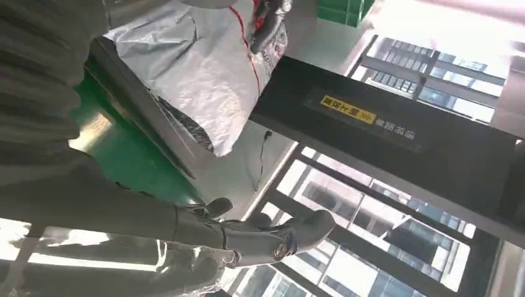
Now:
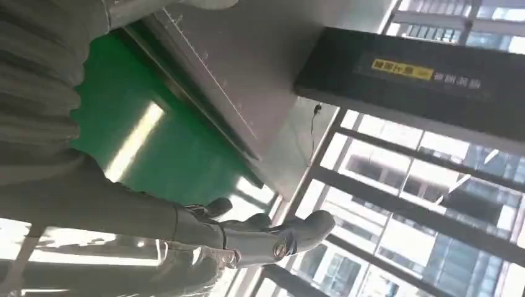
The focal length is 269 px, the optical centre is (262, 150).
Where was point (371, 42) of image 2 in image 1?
[322, 78]
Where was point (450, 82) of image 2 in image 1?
[389, 129]
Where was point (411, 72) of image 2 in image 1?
[356, 113]
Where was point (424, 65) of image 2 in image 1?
[369, 109]
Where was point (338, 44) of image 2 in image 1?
[294, 76]
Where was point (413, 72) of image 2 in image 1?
[357, 114]
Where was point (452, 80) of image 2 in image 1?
[391, 127]
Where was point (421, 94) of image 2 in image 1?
[362, 137]
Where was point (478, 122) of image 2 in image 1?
[409, 171]
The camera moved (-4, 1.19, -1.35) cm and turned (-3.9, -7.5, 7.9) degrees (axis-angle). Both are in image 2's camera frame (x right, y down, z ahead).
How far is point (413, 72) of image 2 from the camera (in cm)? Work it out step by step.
Same point in image 1: (357, 114)
Lens distortion: small
Corrected for the turn = (357, 114) rotated by (3.9, 7.5, -7.9) degrees = (393, 76)
Disparity in x = 393 - 413 = -20 px
Pixels from centre = 393 - 262 = 131 px
Depth = (focal length * move right - pixels from centre * move ahead) / disparity = (269 * (-4) - 131 * (-1.35)) / (-20) = (-1076 - (-176.85)) / (-20) = -899.15 / (-20) = 45.0 cm
